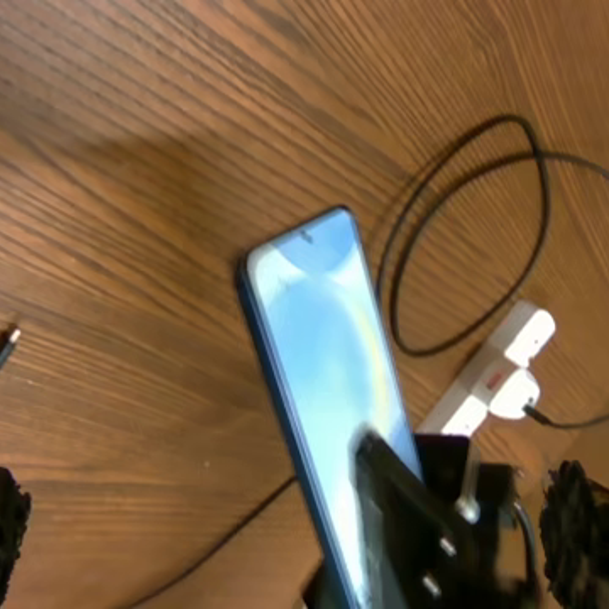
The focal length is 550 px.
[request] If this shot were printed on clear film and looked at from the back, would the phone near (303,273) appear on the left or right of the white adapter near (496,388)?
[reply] right
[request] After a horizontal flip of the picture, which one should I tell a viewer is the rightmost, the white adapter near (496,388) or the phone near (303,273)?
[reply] the phone
